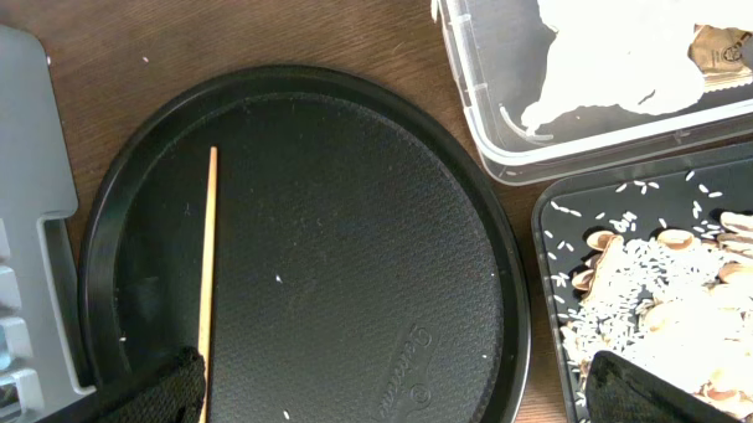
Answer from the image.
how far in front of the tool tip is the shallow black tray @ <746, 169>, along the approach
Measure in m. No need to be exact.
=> about 0.16 m
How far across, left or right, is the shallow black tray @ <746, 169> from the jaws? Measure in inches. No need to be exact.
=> right: 8 in
